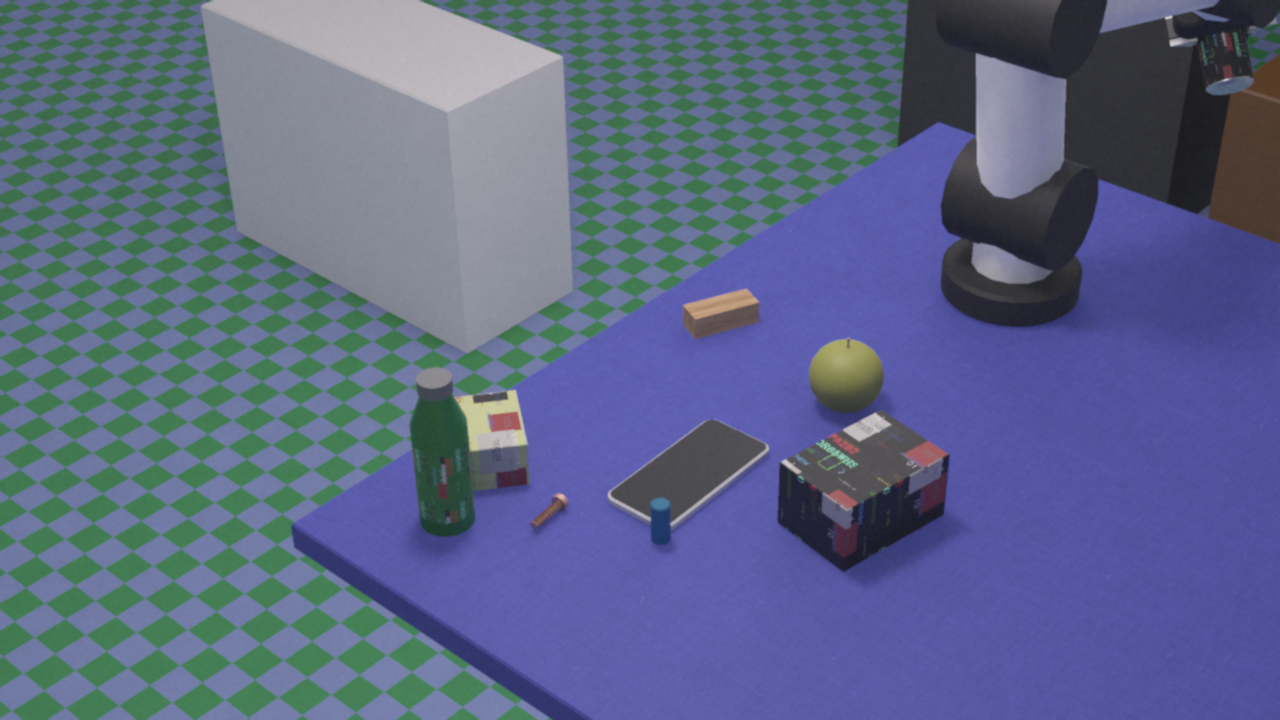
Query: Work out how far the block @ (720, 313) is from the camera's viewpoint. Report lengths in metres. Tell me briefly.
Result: Approximately 1.83 meters.
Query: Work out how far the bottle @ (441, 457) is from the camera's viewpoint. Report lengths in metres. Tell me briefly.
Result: Approximately 1.54 meters.
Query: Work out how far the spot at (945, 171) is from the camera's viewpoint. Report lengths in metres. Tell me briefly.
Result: Approximately 2.11 meters.
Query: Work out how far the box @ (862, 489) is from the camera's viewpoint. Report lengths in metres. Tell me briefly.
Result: Approximately 1.52 meters.
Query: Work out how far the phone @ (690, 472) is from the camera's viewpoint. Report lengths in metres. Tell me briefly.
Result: Approximately 1.64 meters.
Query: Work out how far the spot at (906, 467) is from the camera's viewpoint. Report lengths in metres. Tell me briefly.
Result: Approximately 1.55 meters.
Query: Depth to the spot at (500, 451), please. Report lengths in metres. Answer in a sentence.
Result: It's roughly 1.62 meters from the lens.
